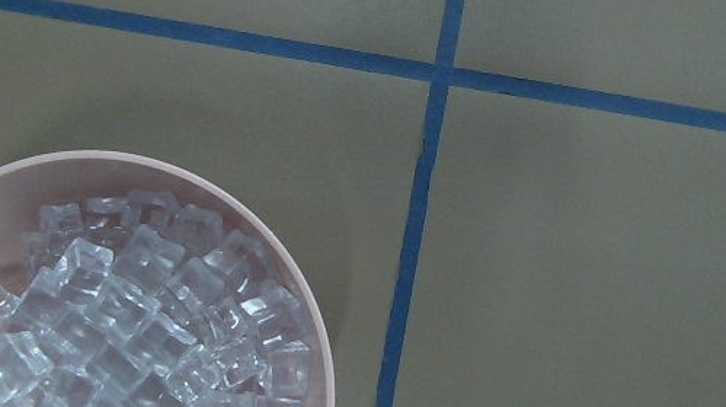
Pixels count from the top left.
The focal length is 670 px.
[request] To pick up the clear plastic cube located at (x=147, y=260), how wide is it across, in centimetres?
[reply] 2.6 centimetres
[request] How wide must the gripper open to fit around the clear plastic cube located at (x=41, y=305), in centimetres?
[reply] 2.1 centimetres
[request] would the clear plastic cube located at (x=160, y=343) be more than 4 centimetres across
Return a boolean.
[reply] false
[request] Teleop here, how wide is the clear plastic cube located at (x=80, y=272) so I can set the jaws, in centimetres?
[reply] 2.4 centimetres
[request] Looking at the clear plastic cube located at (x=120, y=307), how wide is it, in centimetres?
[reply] 2.4 centimetres
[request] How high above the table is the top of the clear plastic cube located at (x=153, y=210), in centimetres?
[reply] 5.3 centimetres
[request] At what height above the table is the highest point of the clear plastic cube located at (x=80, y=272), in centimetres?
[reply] 5.5 centimetres
